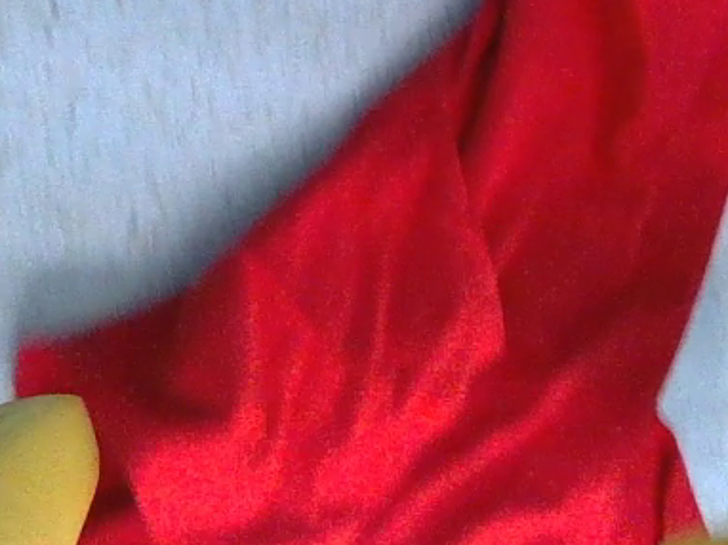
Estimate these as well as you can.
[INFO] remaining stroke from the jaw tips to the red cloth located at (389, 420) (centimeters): 16.3
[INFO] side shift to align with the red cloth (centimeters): left 2.2
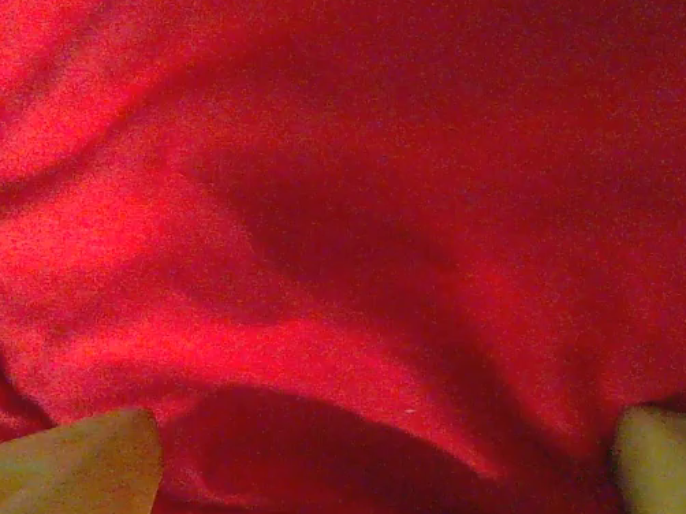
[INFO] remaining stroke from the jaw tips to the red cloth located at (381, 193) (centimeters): 2.2
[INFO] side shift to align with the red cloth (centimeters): left 0.1
